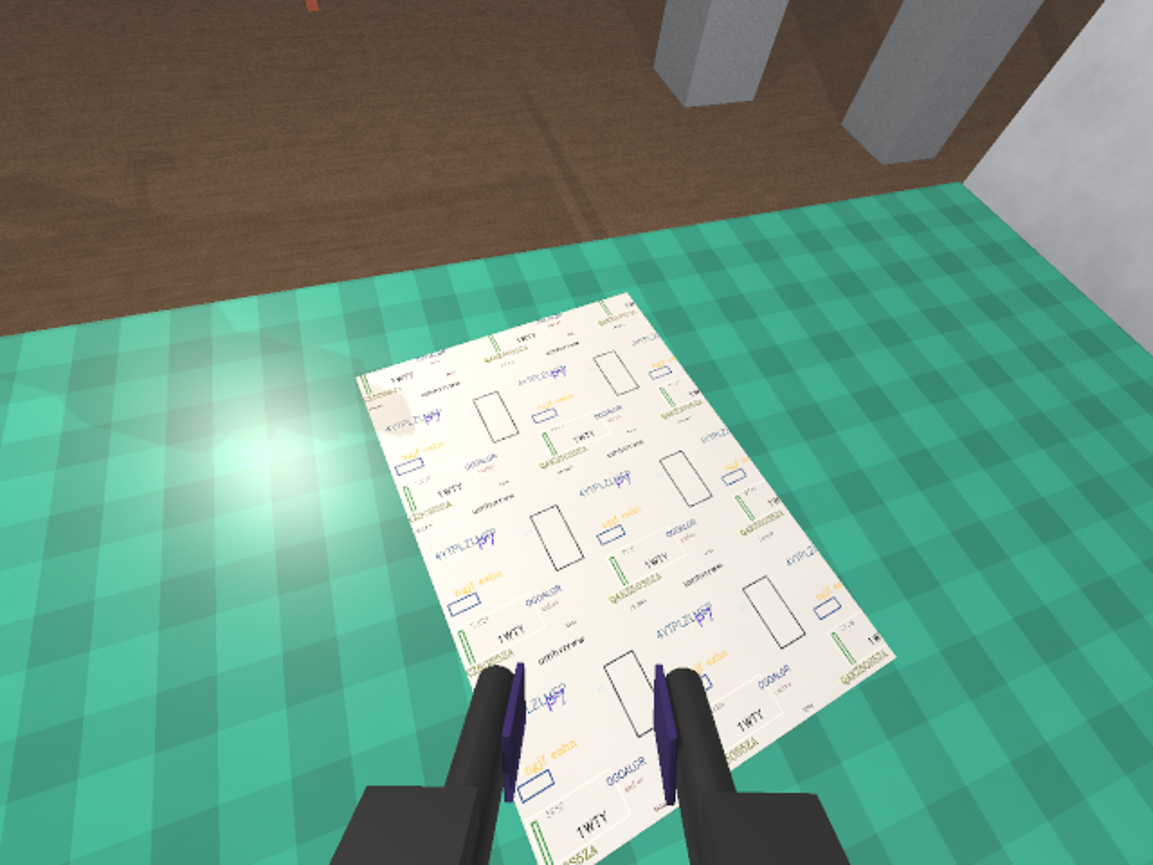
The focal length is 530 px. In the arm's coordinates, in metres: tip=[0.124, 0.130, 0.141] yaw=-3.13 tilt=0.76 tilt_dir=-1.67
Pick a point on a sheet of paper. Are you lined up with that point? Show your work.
Sheet of paper: at (609, 559)
Spot straight below the gripper: (558, 718)
Error right in the picture ~ 0.026 m
Error up in the picture ~ 0.081 m
Picture right, in the arm's axes = (cos(yaw), sin(yaw)) = (cos(-3.13), sin(-3.13)) = (-1.000, -0.012)
Picture up, in the arm's axes = (-sin(yaw), cos(yaw)) = (0.012, -1.000)
Move = error right * picture right + error up * picture up = 0.026 * (-1.000, -0.012) + 0.081 * (0.012, -1.000) = (-0.025, -0.081) m
Target = tip + move = (0.124, 0.130) + (-0.025, -0.081) = (0.099, 0.049) m
Length of the move = sqrt((-0.025)**2 + (-0.081)**2) = 0.085 m
Lined up (within 0.02 m)? 0.085 >= 0.02, so no
